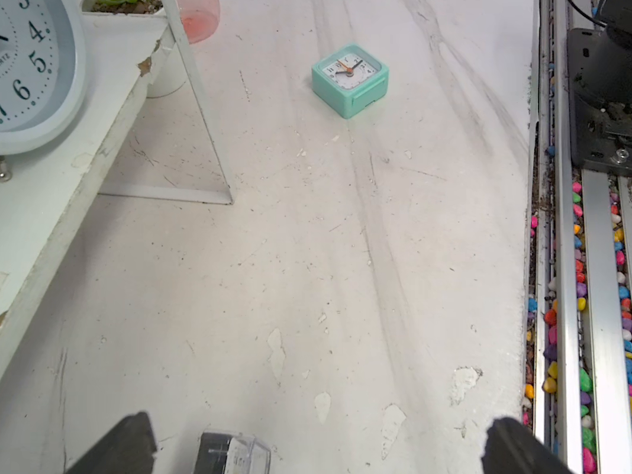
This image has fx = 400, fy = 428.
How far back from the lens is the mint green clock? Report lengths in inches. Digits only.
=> 16
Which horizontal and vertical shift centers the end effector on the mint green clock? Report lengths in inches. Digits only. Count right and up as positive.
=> (1, 1)
